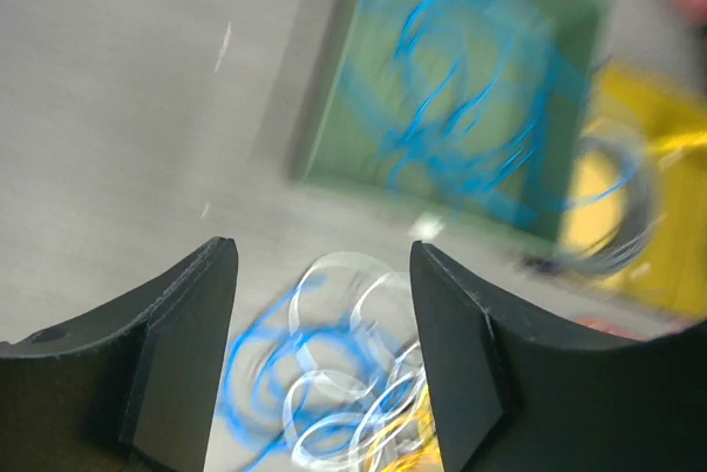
To grasp the green box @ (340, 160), the jaws have to slide right.
Relative to the jaws, the side-to-side position of the yellow tray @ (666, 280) is 30.4cm to the right.
The yellow tray sits 40.9cm from the camera.
Counting only the direction the gripper points, the green box is ahead of the jaw tips by 15.3cm.
